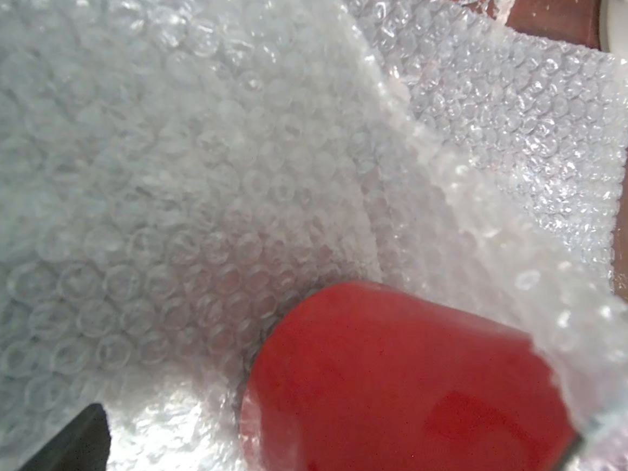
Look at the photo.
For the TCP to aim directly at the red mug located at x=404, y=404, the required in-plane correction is 2.8 cm right and 1.7 cm up.
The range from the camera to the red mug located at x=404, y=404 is 7.9 cm.
